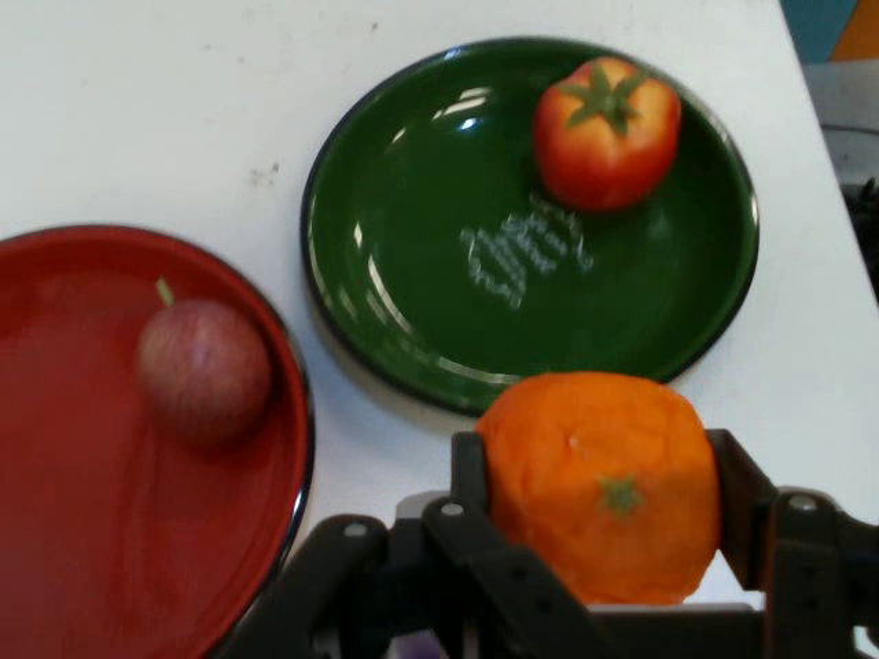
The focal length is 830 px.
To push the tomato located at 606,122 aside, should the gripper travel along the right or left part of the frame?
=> right
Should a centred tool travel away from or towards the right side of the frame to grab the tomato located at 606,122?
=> towards
